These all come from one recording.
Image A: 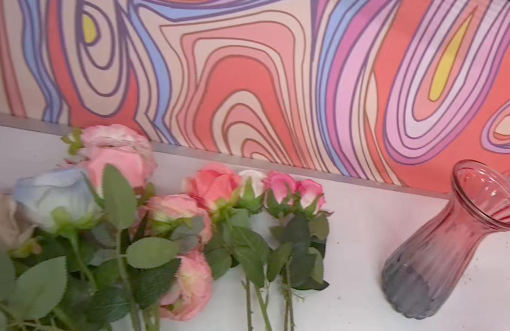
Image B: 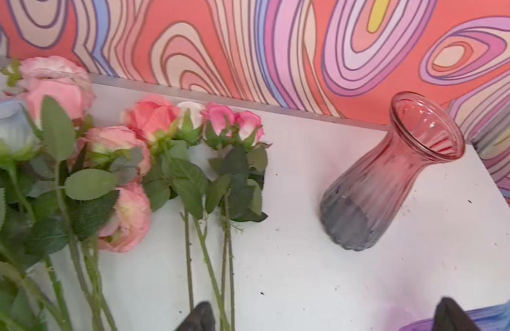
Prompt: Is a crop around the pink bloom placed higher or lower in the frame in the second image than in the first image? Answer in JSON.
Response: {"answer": "higher"}

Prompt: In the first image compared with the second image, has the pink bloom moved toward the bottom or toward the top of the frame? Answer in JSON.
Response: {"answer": "toward the bottom"}

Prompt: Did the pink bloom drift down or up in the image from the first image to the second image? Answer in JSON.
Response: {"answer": "up"}

